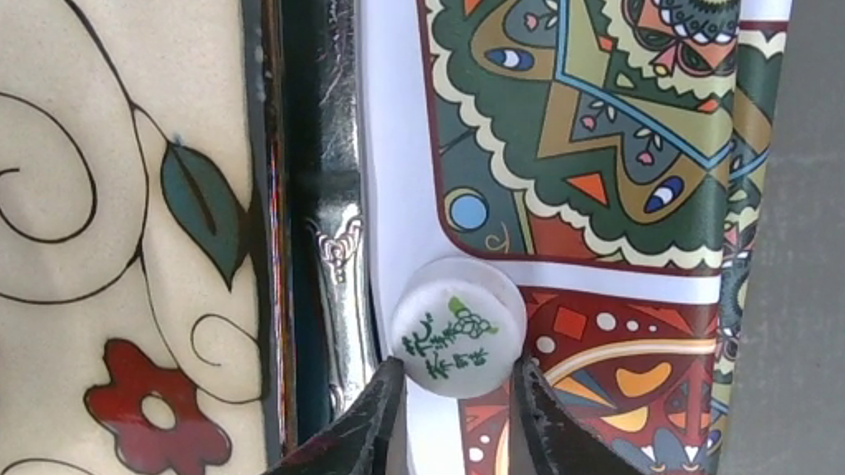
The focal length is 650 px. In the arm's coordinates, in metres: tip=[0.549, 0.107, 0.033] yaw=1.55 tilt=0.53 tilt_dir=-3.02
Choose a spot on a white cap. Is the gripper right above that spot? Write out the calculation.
White cap: at (458, 320)
Spot straight below the gripper: (463, 371)
Offset right in the image ≈ 0.000 m
Offset up in the image ≈ 0.016 m
Image right, in the arm's axes = (cos(yaw), sin(yaw)) = (cos(1.55), sin(1.55)) = (0.021, 1.000)
Image up, in the arm's axes = (-sin(yaw), cos(yaw)) = (-1.000, 0.021)
Move = offset right × image right + offset up × image up = 0.000 × (0.021, 1.000) + 0.016 × (-1.000, 0.021) = (-0.016, 0.000) m
New position = tip + move = (0.549, 0.107) + (-0.016, 0.000) = (0.533, 0.107) m
Length of the move = √((-0.016)² + 0.000²) = 0.016 m
Lined up (within 0.02 m)? 0.016 < 0.02, so yes
